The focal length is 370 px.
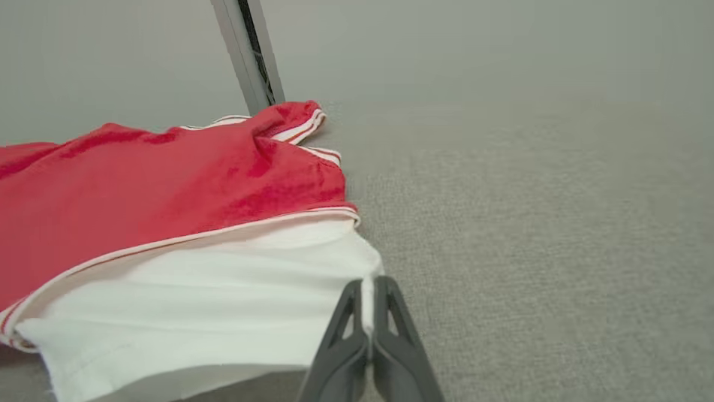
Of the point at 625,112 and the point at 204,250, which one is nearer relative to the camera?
the point at 204,250

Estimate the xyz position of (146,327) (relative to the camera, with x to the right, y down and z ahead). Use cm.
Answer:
(-8.4, 5.0, 14.3)

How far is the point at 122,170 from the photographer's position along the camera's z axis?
0.281 m

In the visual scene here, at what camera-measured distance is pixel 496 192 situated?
0.776ft

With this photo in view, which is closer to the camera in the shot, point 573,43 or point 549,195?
point 549,195

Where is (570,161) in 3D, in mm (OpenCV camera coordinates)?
(150, -28, 263)

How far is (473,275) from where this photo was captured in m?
0.180

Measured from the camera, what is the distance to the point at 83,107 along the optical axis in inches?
25.47

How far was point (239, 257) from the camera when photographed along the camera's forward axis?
164 millimetres

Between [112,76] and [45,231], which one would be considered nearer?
[45,231]

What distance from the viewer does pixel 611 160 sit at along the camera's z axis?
26.1 cm

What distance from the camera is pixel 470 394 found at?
5.23 inches

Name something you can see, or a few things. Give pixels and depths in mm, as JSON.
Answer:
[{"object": "garment", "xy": [112, 197], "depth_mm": 252}]

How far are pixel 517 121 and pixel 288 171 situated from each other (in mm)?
208

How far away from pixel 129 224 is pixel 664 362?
0.277 m

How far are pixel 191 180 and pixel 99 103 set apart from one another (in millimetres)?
534

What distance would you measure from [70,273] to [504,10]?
667 millimetres

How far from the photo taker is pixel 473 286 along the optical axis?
175mm
